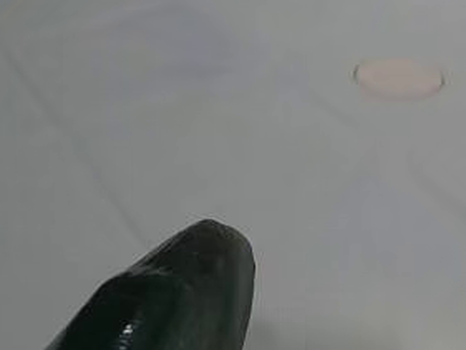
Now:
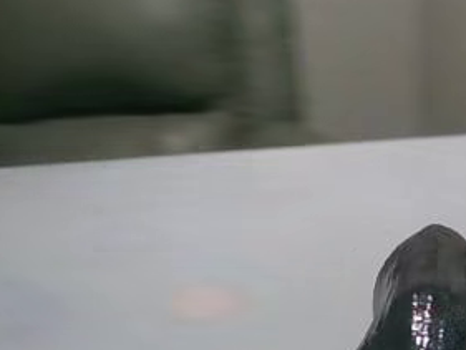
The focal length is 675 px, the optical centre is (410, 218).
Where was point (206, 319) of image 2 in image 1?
[407, 85]
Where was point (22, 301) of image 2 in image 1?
[200, 25]
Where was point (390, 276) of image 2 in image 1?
on the gripper
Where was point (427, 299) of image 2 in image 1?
on the gripper
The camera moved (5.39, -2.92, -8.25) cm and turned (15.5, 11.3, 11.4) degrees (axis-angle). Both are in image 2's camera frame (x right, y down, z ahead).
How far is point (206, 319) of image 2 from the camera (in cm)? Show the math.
In image 1: (407, 85)
Lens distortion: small
With the camera's turn undone = (407, 85) rotated by (-15.5, -11.3, -11.4) degrees = (265, 285)
Shift in x = 265 - 206 = 59 px
Pixels from centre = 265 - 410 = -145 px
Depth = (focal length × move right - pixels from centre × move ahead) / shift = (675 × 5.39 - (-145) × (-8.25)) / 59 = (3638.25 - 1196.25) / 59 = 2442 / 59 = 41.4 cm
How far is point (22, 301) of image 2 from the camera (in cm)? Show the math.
In image 1: (200, 25)
Lens distortion: small
With the camera's turn undone = (200, 25) rotated by (-15.5, -11.3, -11.4) degrees = (34, 265)
Shift in y = 265 - 301 = -36 px
Pixels from centre = 265 - 218 = 47 px
Depth = (focal length × move down - pixels from centre × move ahead) / shift = (675 × (-2.92) - 47 × (-8.25)) / (-36) = (-1971 - (-387.75)) / (-36) = -1583.25 / (-36) = 44.0 cm
